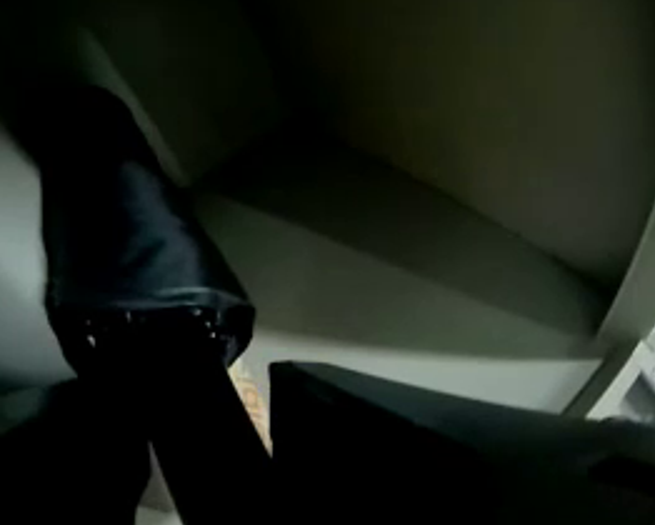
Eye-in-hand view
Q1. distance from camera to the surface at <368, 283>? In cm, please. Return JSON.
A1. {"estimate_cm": 28.6}

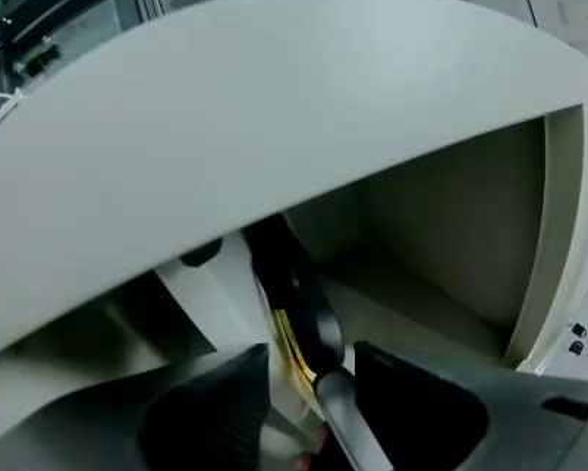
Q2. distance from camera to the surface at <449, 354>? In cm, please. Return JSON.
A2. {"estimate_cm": 21.4}

